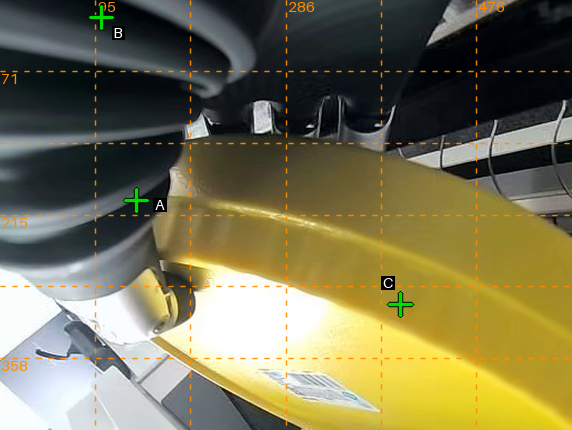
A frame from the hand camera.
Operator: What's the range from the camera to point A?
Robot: approx. 6.5 cm
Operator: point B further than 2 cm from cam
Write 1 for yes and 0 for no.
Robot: 1
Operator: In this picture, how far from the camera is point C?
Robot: approx. 7.4 cm
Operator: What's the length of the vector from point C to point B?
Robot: approx. 7.0 cm
